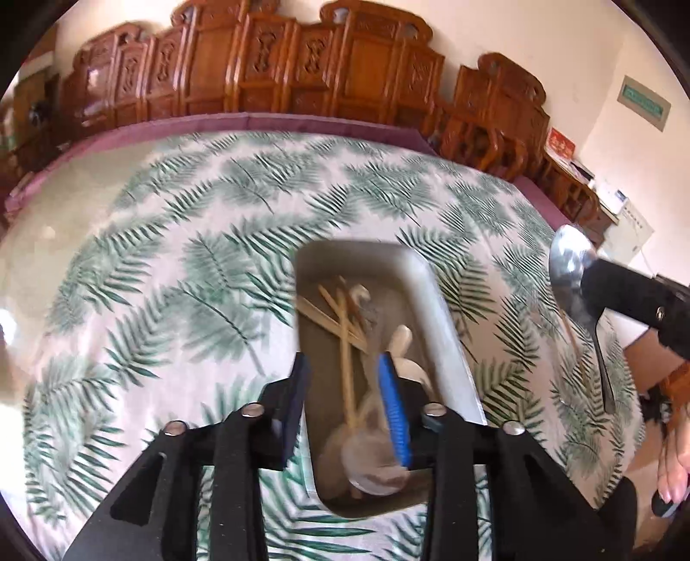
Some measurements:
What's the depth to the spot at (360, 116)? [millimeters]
1008 mm.
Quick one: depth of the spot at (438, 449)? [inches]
2.4 in.
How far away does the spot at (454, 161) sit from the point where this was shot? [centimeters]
86.4 cm.
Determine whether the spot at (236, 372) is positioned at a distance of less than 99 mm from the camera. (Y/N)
N.
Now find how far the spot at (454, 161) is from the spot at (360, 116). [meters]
0.477 m.
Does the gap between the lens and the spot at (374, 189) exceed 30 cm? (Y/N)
Y.
